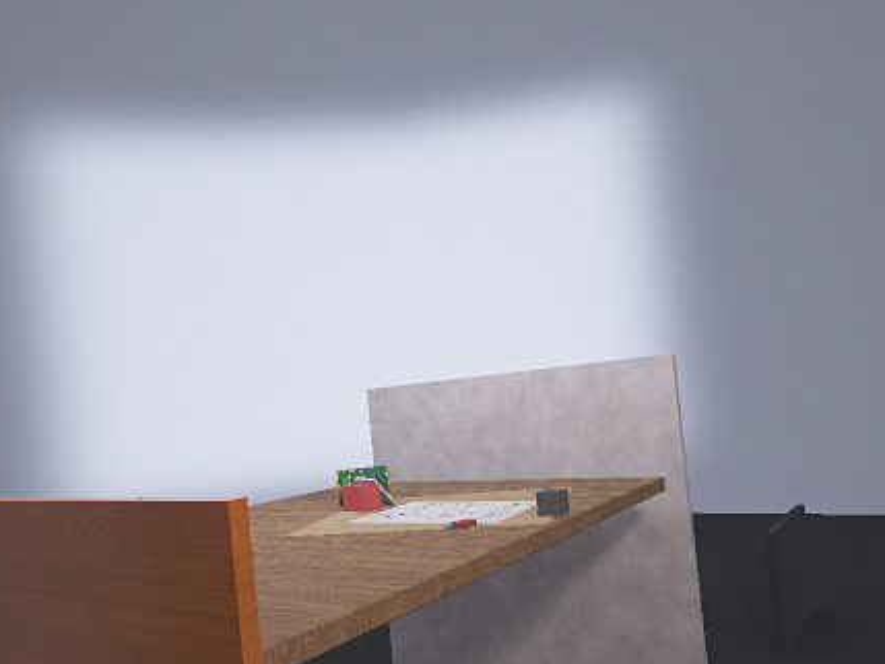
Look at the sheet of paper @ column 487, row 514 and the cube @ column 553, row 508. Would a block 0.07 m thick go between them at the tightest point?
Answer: No.
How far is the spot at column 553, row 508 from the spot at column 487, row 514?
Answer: About 0.13 m.
